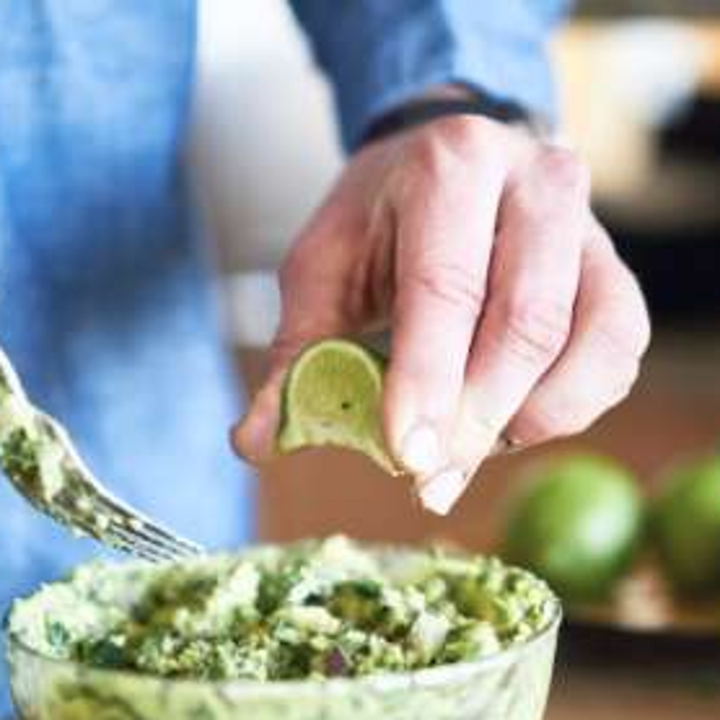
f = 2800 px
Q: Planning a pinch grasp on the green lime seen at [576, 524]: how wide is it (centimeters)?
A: About 4.9cm, judging by the image.
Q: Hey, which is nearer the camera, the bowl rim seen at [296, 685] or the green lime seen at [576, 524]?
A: The bowl rim.
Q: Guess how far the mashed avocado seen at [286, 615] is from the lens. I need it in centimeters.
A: Its depth is about 78.5cm.
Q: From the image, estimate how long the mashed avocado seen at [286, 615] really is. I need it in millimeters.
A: Maybe 155mm.
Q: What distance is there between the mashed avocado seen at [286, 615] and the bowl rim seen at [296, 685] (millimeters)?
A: That's roughly 75mm.
